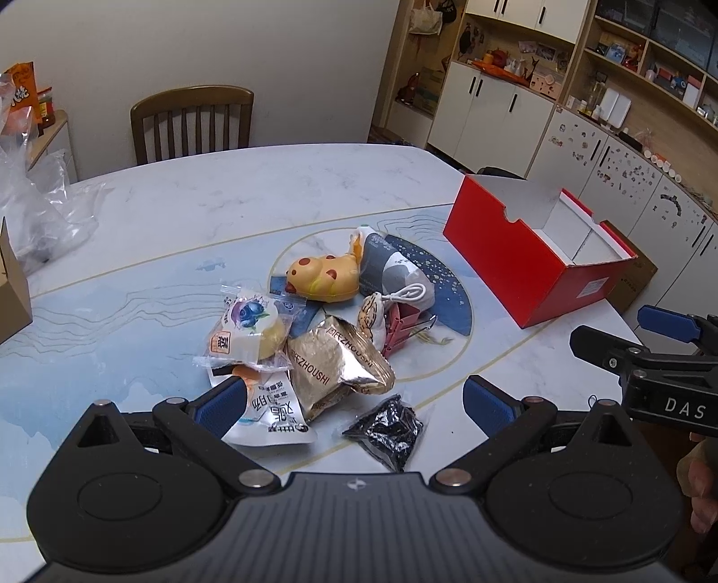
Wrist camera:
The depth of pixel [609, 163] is 1436 mm.
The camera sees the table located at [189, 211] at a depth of 440 mm.
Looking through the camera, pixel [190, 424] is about 75 mm away.
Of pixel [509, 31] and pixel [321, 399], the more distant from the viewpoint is pixel [509, 31].
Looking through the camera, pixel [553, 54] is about 1633 mm away.
